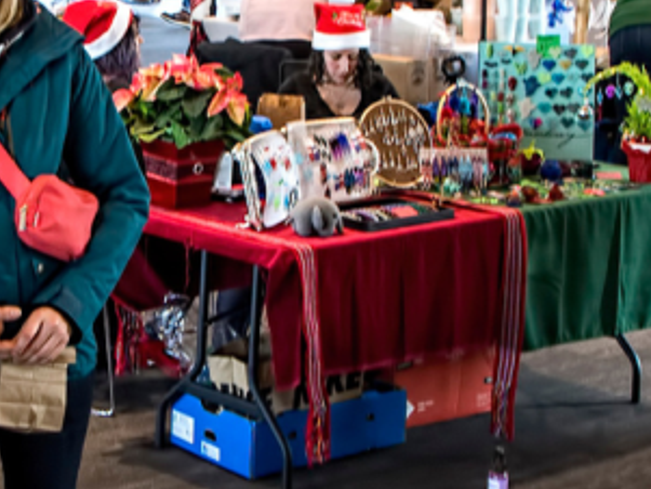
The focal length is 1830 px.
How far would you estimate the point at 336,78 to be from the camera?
17.1 ft

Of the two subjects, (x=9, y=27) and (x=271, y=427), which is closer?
(x=9, y=27)

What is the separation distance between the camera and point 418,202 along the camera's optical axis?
15.9 feet

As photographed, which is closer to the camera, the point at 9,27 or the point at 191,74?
the point at 9,27

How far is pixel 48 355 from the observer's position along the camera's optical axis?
8.78ft

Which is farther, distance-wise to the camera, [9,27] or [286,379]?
[286,379]

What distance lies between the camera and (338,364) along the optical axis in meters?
4.44

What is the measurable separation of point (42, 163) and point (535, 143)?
112 inches

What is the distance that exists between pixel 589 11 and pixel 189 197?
312 cm

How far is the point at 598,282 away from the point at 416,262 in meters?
0.69

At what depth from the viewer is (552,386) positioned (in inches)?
221

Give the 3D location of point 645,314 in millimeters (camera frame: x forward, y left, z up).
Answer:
(5211, -886, -198)

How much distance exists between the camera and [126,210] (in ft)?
9.40

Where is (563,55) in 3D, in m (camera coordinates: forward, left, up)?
(5.39, -0.68, 0.55)

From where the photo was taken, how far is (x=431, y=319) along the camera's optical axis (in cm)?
465

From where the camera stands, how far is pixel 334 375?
4.66 meters

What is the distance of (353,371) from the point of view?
15.0 ft

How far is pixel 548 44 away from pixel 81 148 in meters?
2.77

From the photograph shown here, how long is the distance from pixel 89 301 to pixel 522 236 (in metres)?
2.15

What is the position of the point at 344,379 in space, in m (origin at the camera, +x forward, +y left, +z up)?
(4.81, -0.05, -0.35)

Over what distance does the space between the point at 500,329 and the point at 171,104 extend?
1032 mm
